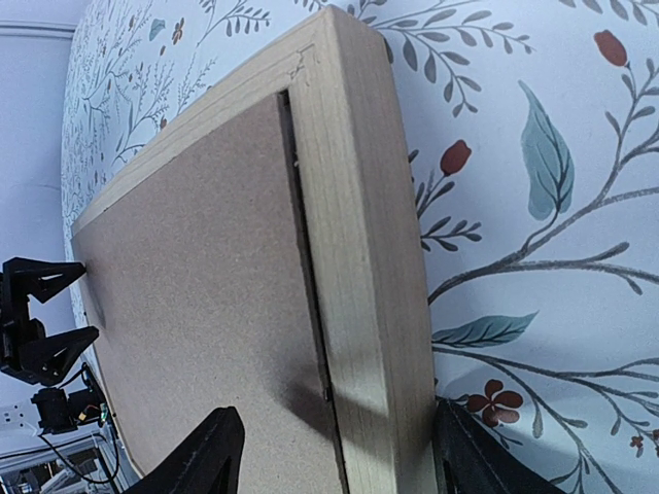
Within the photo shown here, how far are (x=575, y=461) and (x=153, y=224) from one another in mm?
186

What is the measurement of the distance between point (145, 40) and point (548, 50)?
268 millimetres

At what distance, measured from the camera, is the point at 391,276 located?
3.26 inches

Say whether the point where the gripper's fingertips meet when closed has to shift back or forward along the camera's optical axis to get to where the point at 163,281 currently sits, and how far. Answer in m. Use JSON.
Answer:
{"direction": "forward", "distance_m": 0.058}

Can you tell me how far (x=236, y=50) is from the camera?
0.454 ft

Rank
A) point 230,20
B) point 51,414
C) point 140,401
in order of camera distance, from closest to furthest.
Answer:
point 230,20 < point 140,401 < point 51,414

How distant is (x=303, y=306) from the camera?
0.091m

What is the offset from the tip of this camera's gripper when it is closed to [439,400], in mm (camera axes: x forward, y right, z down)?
(2, 31, -6)

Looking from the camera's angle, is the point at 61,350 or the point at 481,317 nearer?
the point at 481,317

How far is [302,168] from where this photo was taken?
87mm

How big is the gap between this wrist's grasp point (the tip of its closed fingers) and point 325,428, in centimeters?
0.3

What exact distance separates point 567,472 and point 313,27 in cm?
14.1

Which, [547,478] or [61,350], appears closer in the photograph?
[547,478]

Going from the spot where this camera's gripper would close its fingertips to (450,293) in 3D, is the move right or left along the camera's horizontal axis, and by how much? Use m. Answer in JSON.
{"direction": "right", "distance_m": 0.031}

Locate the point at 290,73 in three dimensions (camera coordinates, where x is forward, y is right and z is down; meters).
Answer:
(0.085, -0.011, -0.046)

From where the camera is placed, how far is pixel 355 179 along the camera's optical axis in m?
0.077

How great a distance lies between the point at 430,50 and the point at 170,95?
16.4 cm

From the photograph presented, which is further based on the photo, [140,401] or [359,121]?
[140,401]

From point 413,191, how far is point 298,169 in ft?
0.104

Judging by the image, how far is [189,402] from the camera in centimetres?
15.5

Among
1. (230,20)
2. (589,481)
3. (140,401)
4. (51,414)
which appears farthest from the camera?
(51,414)

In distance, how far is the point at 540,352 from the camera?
0.247 feet

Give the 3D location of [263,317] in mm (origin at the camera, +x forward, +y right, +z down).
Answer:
(103, -21, 22)

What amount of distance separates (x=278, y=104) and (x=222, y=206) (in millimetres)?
39

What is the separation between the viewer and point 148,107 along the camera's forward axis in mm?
208

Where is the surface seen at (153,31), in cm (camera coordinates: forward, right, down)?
(20.0, -13.0, -15.6)

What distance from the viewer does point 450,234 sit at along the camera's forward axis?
0.089m
